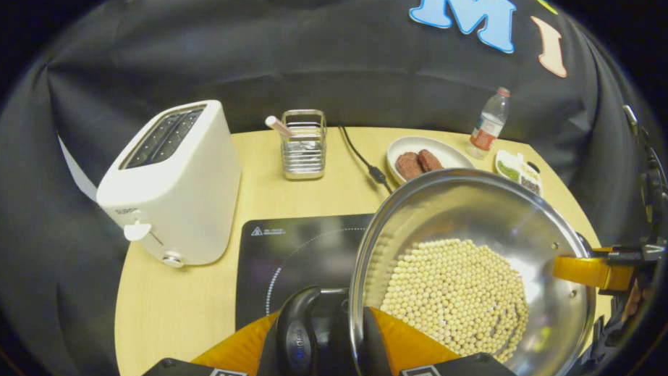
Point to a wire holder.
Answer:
(303, 145)

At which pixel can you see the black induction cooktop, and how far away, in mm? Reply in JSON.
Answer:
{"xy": [292, 249], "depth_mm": 259}

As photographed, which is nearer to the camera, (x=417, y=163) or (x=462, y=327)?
(x=462, y=327)

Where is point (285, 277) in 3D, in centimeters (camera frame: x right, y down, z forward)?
(-5.3, 11.1, 23.3)

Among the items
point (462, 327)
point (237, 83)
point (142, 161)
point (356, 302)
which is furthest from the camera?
point (237, 83)

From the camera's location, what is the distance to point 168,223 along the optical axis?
19.0 cm

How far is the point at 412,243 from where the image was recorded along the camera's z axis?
0.693 feet

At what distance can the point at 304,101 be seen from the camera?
1.632 ft

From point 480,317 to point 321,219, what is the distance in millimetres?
233

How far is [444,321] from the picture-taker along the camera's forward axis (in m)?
0.16

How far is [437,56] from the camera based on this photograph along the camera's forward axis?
423 millimetres

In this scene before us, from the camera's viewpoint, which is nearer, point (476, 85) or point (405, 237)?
point (405, 237)

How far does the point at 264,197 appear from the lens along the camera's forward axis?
0.39 metres

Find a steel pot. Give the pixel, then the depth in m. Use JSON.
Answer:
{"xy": [471, 208], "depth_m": 0.217}

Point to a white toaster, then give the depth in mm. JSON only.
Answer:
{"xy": [172, 185], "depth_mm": 178}

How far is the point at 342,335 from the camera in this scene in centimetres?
16.7

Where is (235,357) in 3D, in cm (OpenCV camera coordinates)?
(-4.4, 8.7, 7.1)

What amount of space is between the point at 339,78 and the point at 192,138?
0.36 metres

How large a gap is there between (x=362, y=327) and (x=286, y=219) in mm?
205

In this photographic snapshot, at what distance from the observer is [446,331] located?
0.15 meters

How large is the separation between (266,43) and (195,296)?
20.41 inches
